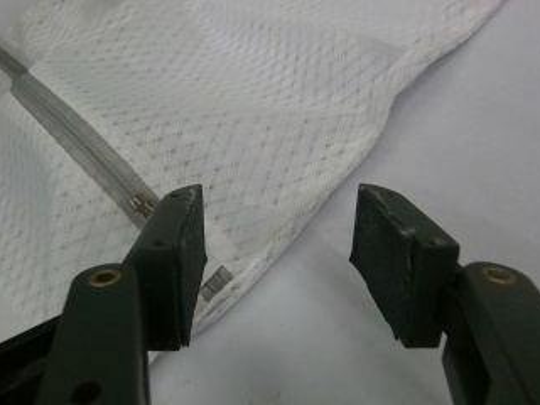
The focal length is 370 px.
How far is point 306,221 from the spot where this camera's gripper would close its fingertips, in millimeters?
34

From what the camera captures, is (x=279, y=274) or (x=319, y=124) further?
(x=319, y=124)

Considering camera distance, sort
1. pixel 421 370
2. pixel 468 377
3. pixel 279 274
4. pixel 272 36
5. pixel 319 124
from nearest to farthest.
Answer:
1. pixel 468 377
2. pixel 421 370
3. pixel 279 274
4. pixel 319 124
5. pixel 272 36

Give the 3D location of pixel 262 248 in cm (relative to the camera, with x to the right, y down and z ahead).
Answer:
(-0.3, 1.8, 14.5)

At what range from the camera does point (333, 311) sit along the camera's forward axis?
5.23 inches

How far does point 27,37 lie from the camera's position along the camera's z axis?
26.6cm

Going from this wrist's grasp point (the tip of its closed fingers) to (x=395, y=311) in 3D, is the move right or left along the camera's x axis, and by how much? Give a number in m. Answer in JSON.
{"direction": "right", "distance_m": 0.021}

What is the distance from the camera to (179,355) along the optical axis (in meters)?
0.140

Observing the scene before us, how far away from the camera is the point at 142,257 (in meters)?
0.070

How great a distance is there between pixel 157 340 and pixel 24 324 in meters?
0.129

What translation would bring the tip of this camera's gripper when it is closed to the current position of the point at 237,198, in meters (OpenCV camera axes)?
(-0.019, -0.008, 0.039)

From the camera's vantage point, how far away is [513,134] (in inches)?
5.70

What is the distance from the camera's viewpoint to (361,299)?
13.2cm

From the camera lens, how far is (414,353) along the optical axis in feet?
0.396

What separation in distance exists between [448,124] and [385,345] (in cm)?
9.3

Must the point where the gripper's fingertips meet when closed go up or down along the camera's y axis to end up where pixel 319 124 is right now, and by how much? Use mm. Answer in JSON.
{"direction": "up", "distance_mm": 42}

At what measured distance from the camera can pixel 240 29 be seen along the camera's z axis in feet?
0.687

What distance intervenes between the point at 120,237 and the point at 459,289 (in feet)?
0.380

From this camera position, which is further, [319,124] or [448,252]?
[319,124]

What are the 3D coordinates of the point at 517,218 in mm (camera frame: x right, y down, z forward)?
(87, 6, 131)

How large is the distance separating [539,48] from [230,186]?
144 mm

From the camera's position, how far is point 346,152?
156 mm

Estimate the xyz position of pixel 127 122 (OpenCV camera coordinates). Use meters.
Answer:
(-0.064, -0.036, 0.161)

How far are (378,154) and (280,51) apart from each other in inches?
3.16

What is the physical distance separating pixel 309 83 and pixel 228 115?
4.3 cm

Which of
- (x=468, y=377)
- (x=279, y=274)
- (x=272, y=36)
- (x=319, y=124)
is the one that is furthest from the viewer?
(x=272, y=36)

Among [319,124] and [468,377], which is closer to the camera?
[468,377]
